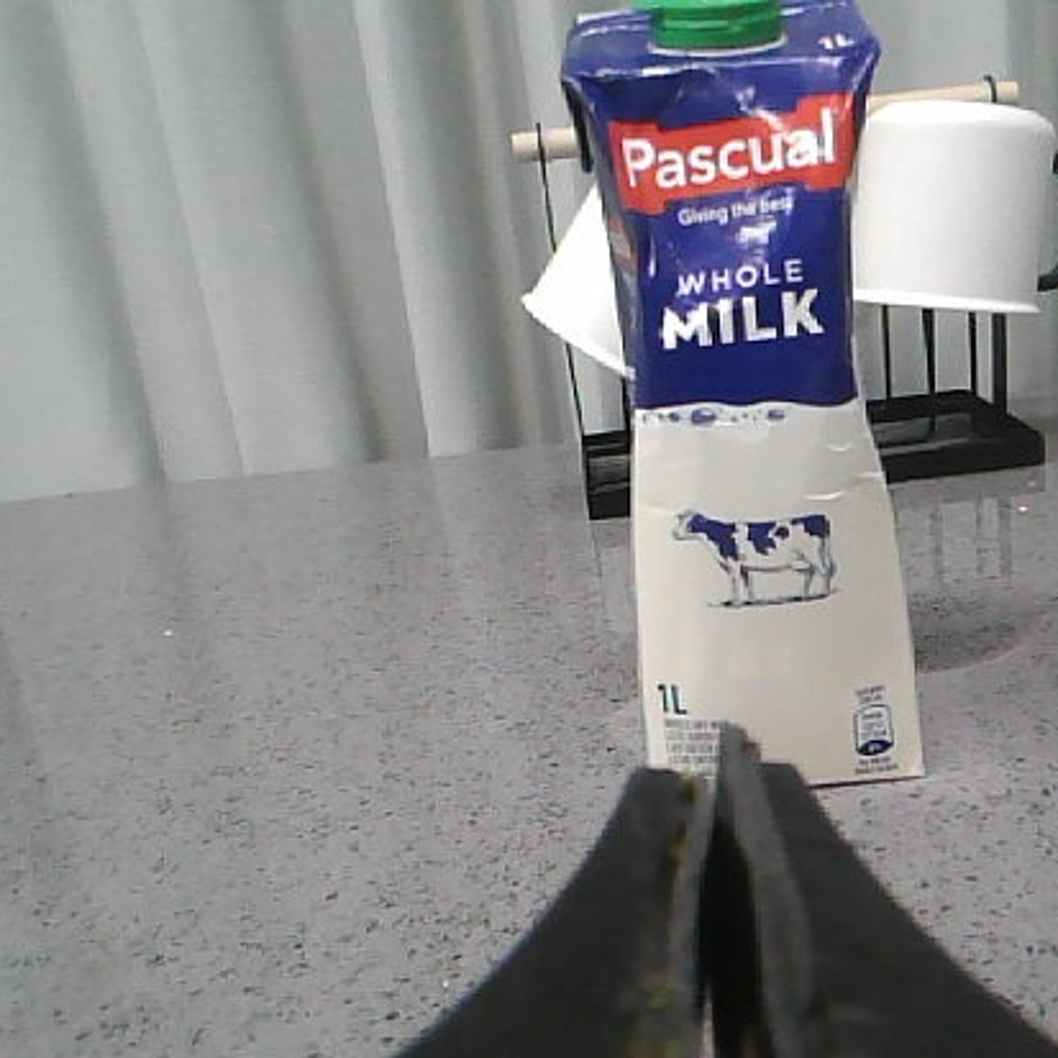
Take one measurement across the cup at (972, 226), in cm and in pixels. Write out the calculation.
Physical span ≈ 8.6 cm
Edges: (966, 311), (983, 104)
Span in the image = √((983 - 966)² + (311 - 104)²) = 208 px
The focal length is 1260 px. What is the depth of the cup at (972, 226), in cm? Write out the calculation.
Distance = focal length × physical span / span in the image = 1260 × 8.6 / 208 = 52.1 cm
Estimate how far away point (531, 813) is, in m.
0.35
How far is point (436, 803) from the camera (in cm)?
35.8
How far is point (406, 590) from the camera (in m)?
0.54
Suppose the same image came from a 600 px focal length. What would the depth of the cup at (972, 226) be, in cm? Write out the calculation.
Distance = focal length × physical span / span in the image = 600 × 8.6 / 208 = 24.8 cm
